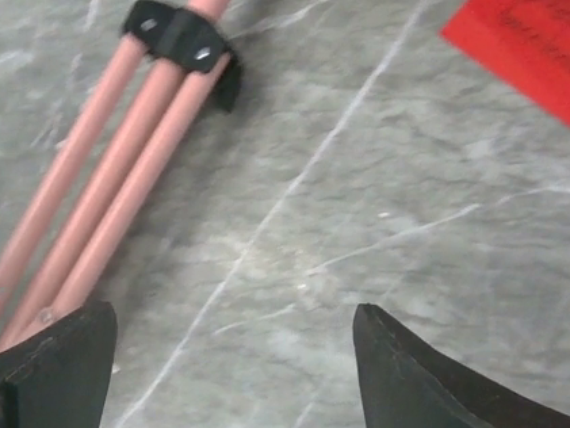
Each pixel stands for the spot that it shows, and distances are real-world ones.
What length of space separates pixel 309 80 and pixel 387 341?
243 millimetres

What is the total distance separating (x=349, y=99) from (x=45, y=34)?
0.685 feet

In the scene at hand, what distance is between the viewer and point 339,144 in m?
0.322

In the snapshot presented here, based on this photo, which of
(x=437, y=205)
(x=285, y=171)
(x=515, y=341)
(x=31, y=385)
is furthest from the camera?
(x=285, y=171)

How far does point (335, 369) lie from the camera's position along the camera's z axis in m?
0.295

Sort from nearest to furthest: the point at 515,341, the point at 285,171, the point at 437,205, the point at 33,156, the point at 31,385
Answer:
the point at 31,385 < the point at 515,341 < the point at 437,205 < the point at 285,171 < the point at 33,156

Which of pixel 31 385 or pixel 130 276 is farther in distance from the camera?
pixel 130 276

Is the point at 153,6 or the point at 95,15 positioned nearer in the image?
the point at 153,6

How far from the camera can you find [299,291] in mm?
308

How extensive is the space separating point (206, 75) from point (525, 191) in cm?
16.9

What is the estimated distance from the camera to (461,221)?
0.982 feet

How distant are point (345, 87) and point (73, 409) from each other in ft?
0.829

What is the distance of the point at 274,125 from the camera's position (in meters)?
0.333

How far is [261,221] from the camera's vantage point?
32.2 centimetres

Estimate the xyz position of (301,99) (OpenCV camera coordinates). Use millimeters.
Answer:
(8, -64, 333)

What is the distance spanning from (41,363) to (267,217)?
0.749 ft

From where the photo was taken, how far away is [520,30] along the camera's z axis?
0.314 metres

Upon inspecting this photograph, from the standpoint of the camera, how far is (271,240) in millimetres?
318

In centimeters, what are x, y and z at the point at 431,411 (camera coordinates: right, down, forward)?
(2.1, 2.8, 8.4)

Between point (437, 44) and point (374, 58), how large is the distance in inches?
1.34

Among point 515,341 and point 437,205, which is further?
point 437,205

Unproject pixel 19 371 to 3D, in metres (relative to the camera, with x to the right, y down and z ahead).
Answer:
(-0.043, 0.025, 0.091)

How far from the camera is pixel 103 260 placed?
0.957 ft
